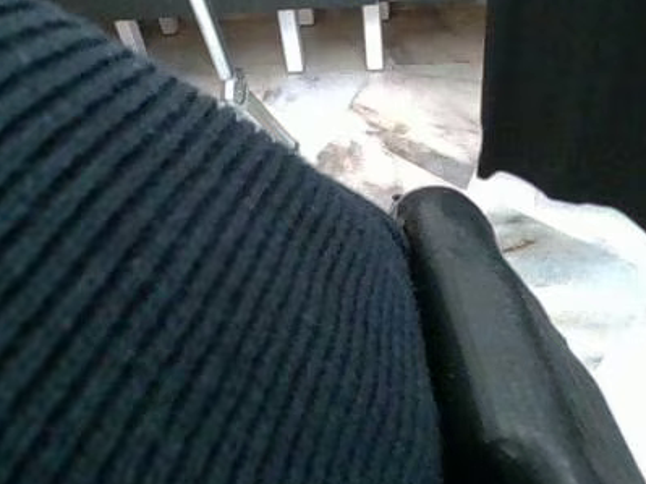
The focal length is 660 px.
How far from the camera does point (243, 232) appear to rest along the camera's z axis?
0.203 ft

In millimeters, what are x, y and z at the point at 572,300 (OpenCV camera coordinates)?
(366, 84, 980)

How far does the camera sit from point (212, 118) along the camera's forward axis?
6.4 cm

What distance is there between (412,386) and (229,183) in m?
0.03

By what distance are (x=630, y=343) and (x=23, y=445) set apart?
0.99 metres

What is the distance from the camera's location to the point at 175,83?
0.06 metres

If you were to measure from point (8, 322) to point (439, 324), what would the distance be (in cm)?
4.3

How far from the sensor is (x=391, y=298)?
68 millimetres

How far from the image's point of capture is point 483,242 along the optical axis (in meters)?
0.08

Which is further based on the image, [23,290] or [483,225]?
[483,225]

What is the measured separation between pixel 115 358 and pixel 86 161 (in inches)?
0.77

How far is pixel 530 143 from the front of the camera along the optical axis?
3.177ft

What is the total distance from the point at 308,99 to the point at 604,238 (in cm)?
65.7

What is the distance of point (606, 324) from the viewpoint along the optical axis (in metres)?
0.95

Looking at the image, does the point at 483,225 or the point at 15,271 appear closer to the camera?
the point at 15,271

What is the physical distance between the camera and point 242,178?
0.06m

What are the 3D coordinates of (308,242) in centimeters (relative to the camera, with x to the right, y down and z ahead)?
(-0.2, 0.0, 6.4)

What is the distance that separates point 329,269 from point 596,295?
1001 mm

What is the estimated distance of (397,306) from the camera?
0.07 m

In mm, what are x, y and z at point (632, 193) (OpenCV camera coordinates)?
(424, -68, 905)
